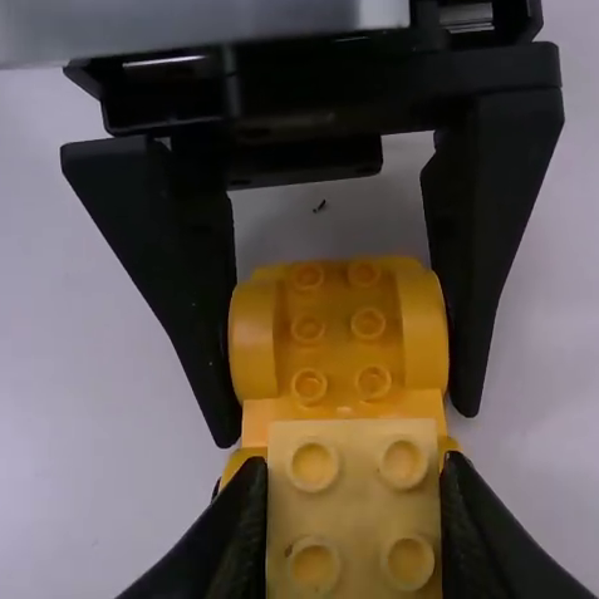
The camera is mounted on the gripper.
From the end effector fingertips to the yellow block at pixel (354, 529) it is 10 mm.
